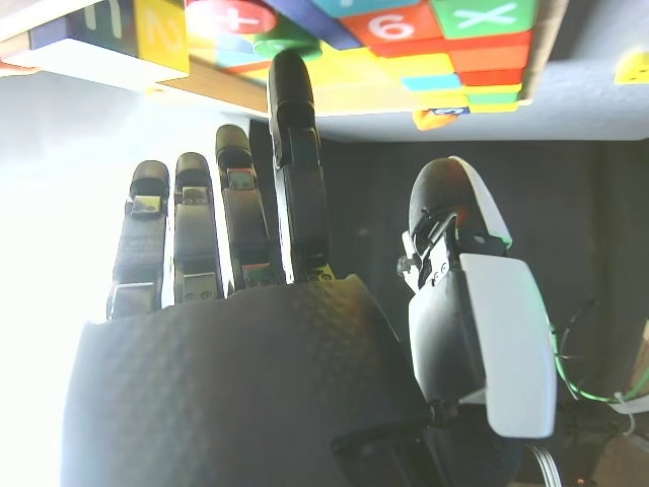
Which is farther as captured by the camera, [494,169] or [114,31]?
[494,169]

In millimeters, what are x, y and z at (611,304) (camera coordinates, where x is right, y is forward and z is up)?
(723, 787, -133)

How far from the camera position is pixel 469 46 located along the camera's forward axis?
123 mm

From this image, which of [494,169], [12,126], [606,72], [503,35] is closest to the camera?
[503,35]

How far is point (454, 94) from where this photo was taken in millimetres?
190

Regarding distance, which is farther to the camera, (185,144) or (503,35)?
(185,144)

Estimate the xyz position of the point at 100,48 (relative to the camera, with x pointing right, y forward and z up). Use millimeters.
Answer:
(-94, 127, 85)

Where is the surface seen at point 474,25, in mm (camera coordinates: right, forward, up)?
(51, 107, 78)

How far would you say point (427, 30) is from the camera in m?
0.11

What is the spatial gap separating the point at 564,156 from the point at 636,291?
0.41m

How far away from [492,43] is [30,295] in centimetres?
48.2

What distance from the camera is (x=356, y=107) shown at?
0.28 m

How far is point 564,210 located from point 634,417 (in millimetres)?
477

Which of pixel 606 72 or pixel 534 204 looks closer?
pixel 606 72

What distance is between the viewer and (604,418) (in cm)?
39.3

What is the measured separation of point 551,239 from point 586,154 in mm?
204

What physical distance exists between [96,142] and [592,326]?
1.09 m

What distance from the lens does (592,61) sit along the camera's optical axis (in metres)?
0.22

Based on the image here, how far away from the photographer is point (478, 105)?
21.0 cm

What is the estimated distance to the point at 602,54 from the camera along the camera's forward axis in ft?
0.67

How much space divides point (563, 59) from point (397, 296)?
0.61 meters

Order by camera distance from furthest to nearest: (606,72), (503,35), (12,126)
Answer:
(12,126) → (606,72) → (503,35)

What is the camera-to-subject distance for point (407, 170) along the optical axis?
719mm
